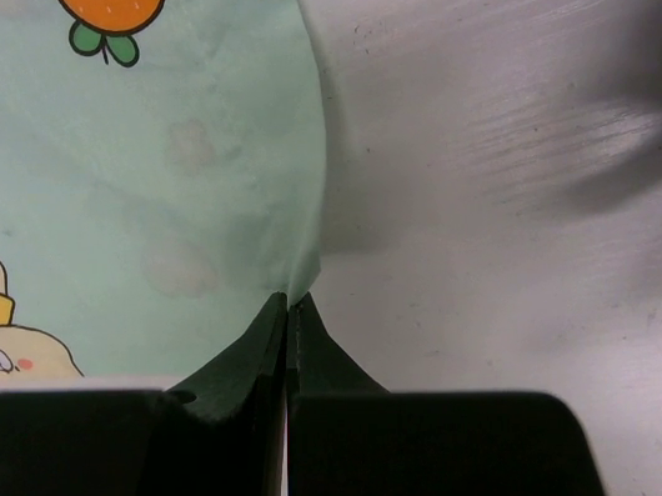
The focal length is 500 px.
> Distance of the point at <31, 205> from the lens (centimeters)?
17.4 centimeters
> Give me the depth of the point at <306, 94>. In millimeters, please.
137 millimeters
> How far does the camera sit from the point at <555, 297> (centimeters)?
16.4 centimeters
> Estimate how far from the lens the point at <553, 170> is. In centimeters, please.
14.1 centimeters
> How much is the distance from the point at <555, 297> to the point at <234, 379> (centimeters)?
12.1 centimeters
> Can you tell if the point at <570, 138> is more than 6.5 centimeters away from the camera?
yes
